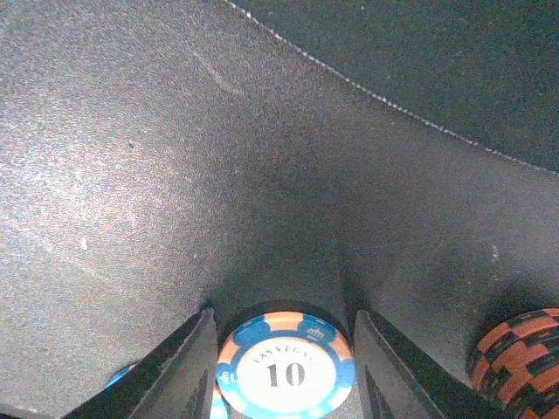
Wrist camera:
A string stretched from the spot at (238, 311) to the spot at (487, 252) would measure 6.7 cm.
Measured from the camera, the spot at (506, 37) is 6.8 cm away.
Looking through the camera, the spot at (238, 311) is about 9.4 cm away.
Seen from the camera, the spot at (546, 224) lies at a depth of 8.4 cm.
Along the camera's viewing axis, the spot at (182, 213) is 8.4 cm out.
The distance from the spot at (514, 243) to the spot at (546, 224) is 0.8 cm.
